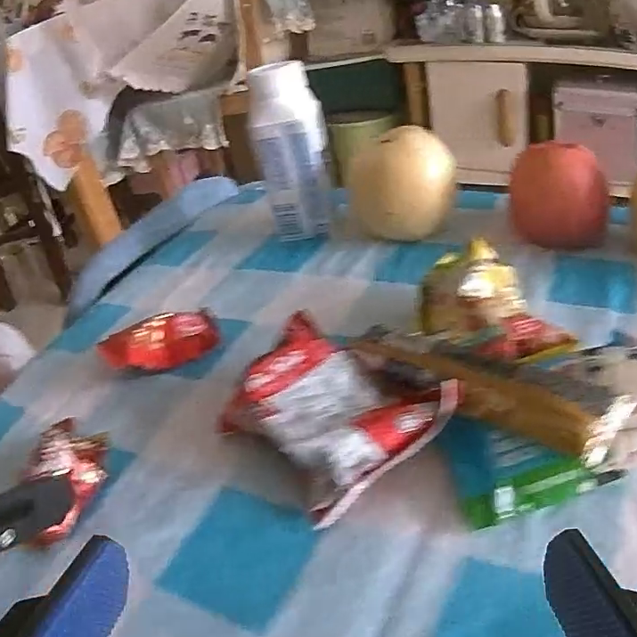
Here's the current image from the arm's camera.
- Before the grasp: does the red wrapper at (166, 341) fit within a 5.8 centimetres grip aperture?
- Yes
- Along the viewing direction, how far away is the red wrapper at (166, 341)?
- 0.305 metres
